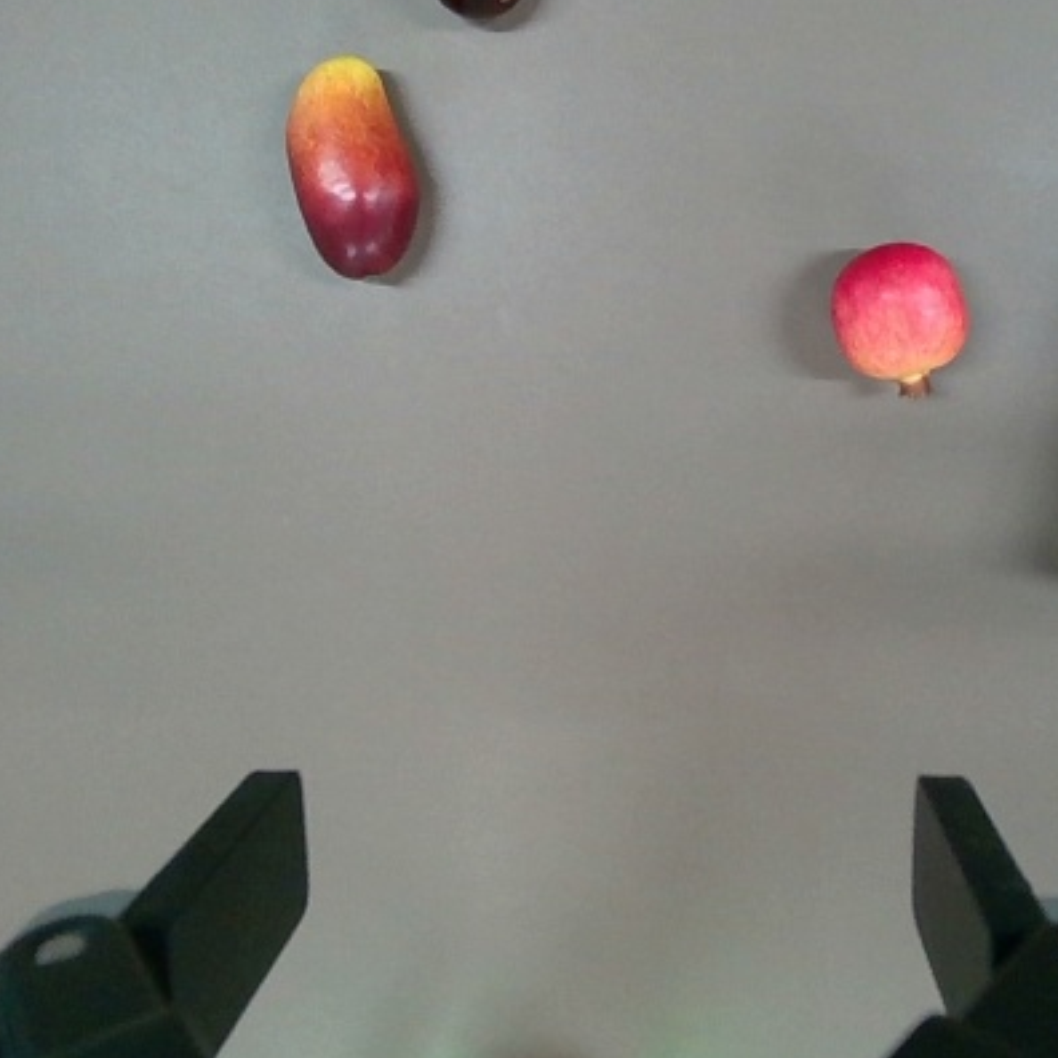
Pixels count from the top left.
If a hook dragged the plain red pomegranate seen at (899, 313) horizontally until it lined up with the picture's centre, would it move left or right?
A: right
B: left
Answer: B
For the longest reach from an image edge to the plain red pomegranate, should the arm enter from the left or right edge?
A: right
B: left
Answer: B
